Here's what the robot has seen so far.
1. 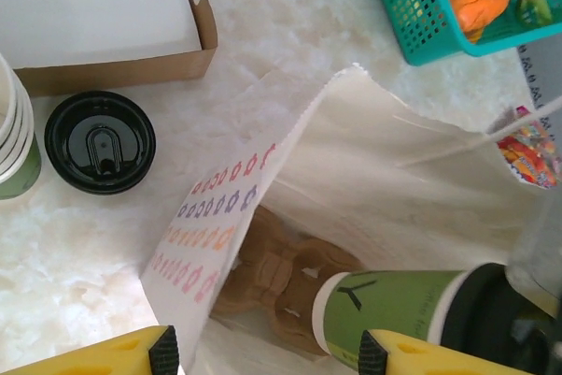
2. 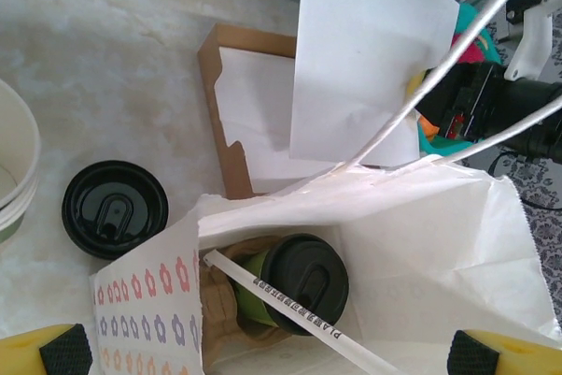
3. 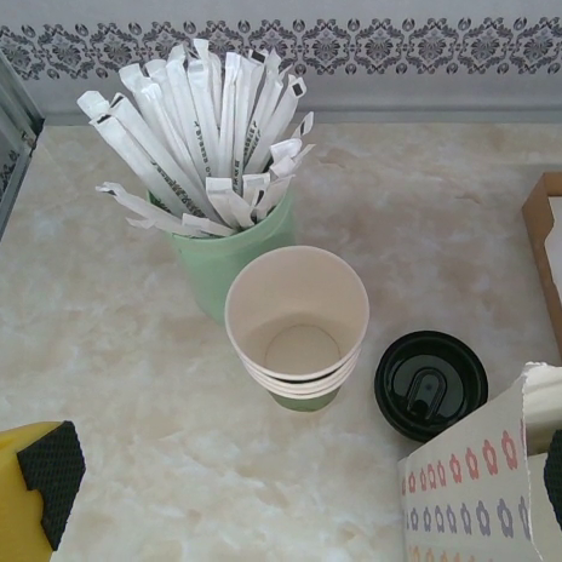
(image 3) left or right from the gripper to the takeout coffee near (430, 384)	right
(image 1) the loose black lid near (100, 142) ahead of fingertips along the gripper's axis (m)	0.257
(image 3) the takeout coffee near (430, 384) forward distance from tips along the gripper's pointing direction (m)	0.252
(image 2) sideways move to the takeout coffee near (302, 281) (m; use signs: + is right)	+0.028
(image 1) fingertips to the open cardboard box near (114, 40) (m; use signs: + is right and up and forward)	(-0.148, +0.066, +0.312)
